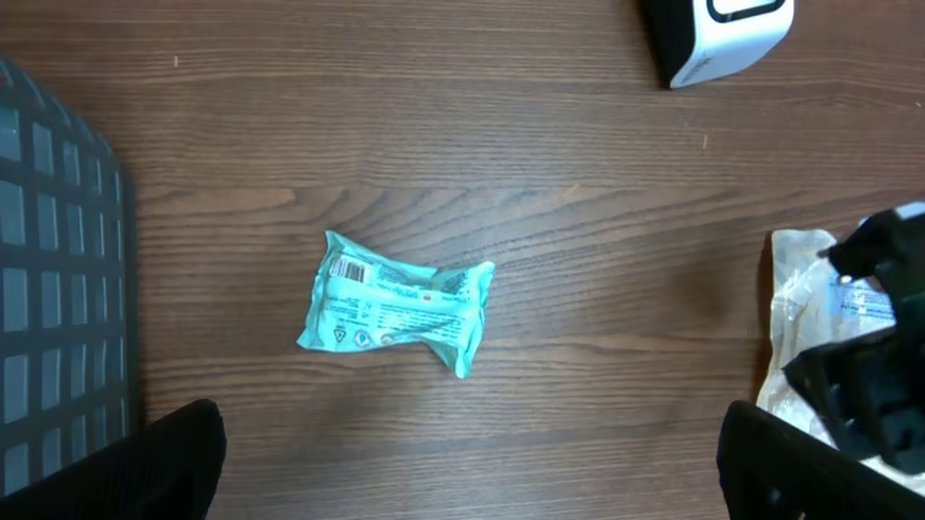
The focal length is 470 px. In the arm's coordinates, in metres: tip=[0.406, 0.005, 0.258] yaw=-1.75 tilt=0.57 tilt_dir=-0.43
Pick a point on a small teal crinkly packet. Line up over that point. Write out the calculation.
Small teal crinkly packet: at (398, 302)
Spot straight below the gripper: (408, 341)
Gap right in the picture ≈ -0.008 m
Gap up in the picture ≈ 0.028 m
Picture right, in the arm's axes = (cos(yaw), sin(yaw)) = (cos(-1.75), sin(-1.75)) = (-0.178, -0.984)
Picture up, in the arm's axes = (-sin(yaw), cos(yaw)) = (0.984, -0.178)
Move = gap right × picture right + gap up × picture up = -0.008 × (-0.178, -0.984) + 0.028 × (0.984, -0.178) = (0.029, 0.003) m
New position = tip + move = (0.406, 0.005) + (0.029, 0.003) = (0.435, 0.008) m
Length of the move = √(0.029² + 0.003²) = 0.029 m
Lined up before moving (within 0.02 m)? 0.029 ≥ 0.02, so no
